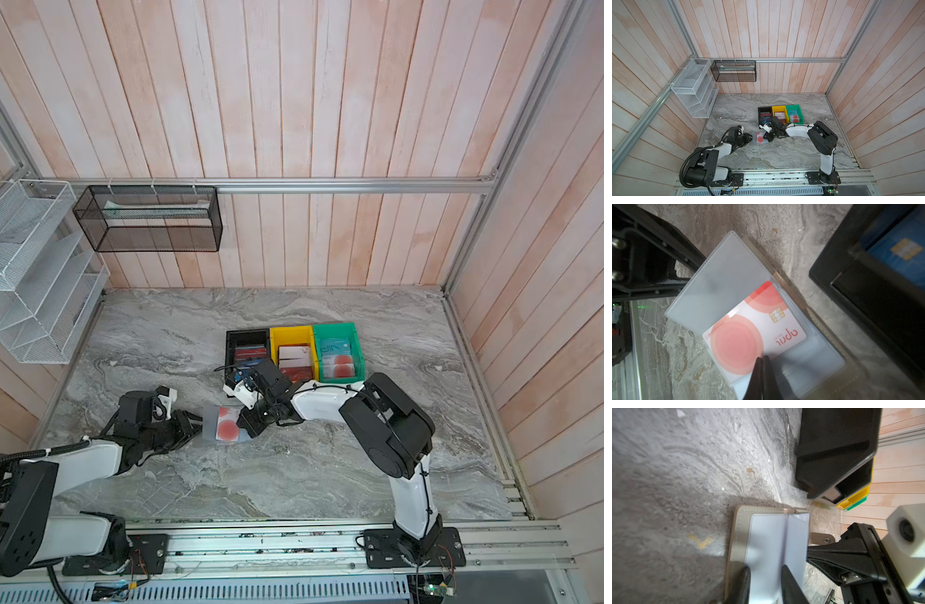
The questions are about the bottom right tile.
Q: Robot: what's my move to the black plastic bin at pixel <832, 450> in my own frame, on all axes? I need it in inches. Format: JSON Use signs: + is right and up and forward.
A: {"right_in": 2.9, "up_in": 3.4, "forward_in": 2.7}
